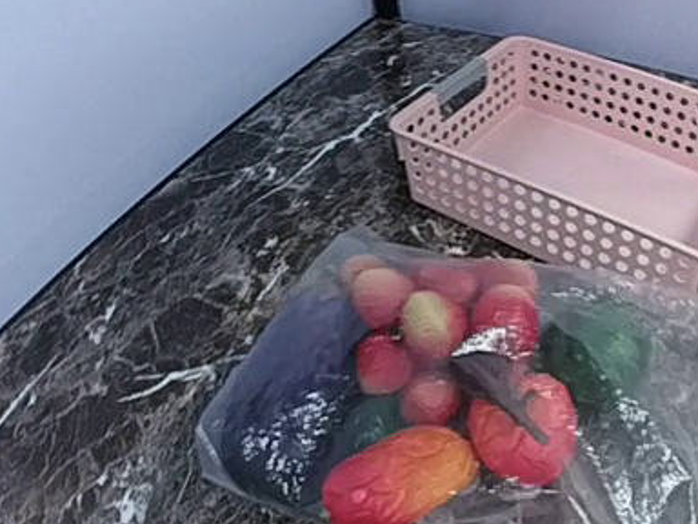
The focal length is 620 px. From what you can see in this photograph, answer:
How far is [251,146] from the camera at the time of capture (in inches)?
26.63

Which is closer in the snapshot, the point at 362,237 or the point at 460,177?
the point at 460,177

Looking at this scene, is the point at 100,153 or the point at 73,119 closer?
the point at 73,119

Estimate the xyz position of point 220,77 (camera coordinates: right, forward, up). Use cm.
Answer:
(-15.3, 71.0, 21.8)

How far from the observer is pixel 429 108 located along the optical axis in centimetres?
54.1

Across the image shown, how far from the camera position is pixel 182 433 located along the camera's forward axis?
0.427m

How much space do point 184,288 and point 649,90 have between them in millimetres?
466

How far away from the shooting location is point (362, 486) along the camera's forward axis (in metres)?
0.295

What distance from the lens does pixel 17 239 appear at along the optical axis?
549 mm

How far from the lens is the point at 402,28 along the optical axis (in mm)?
841

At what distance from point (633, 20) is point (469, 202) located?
1.452 feet

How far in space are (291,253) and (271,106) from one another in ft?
0.865

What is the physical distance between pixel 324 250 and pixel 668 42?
1.806 ft

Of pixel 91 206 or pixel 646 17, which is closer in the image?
pixel 91 206

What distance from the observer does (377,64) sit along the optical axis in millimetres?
766

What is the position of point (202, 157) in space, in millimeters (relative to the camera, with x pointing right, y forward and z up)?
(-163, 676, 115)

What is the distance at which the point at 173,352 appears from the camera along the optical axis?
483 mm
